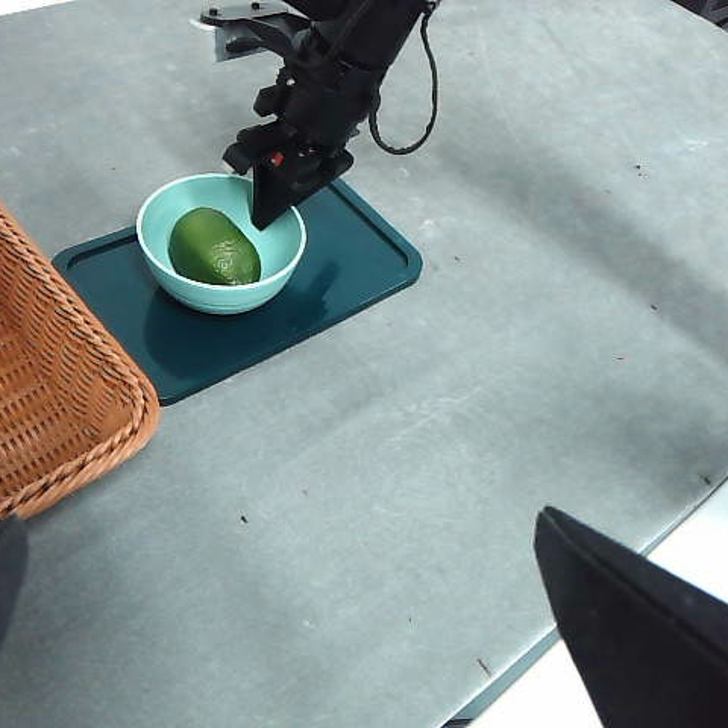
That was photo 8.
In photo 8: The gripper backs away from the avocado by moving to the right.
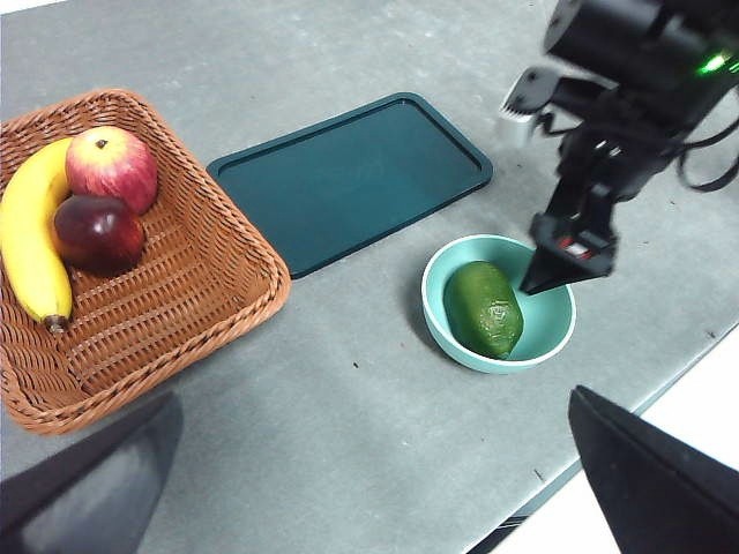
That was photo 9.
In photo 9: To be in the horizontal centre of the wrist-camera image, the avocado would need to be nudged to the left.
